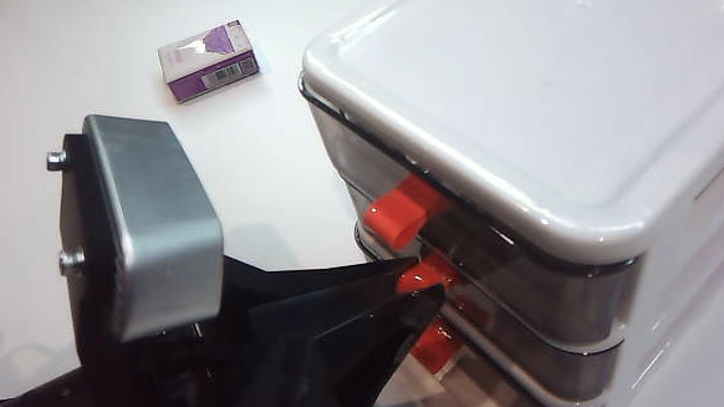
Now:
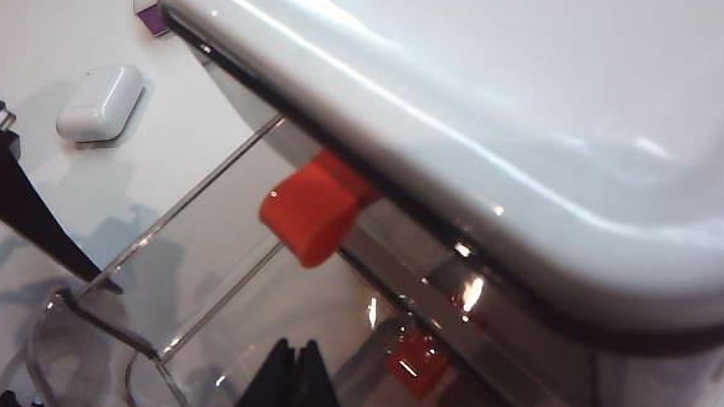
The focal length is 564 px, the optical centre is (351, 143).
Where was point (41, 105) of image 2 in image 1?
hidden
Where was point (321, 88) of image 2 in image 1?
[426, 145]
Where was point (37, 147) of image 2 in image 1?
hidden
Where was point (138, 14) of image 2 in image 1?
[168, 84]
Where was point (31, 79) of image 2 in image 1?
[62, 137]
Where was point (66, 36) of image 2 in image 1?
[92, 101]
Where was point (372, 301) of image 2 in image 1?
hidden
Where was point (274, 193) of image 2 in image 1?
[373, 208]
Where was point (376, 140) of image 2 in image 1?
[461, 170]
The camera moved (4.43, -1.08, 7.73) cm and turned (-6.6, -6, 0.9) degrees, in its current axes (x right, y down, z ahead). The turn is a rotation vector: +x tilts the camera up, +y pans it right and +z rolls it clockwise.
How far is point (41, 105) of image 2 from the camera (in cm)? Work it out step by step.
Match in image 1: hidden, so can't triangulate
Estimated depth: about 39.8 cm
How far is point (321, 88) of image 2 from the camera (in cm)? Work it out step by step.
Match in image 1: (426, 145)
Lens distortion: small
With the camera's turn undone = (426, 145) rotated by (6.6, 6, -0.9) degrees = (487, 77)
Disparity in x = 487 - 321 = 166 px
Pixels from centre = 487 - 351 = 136 px
Depth = (focal length * move right - pixels from centre * move ahead) / disparity = (564 * 4.43 - 136 * 7.73) / 166 = (2498.52 - 1051.28) / 166 = 1447.24 / 166 = 8.7 cm
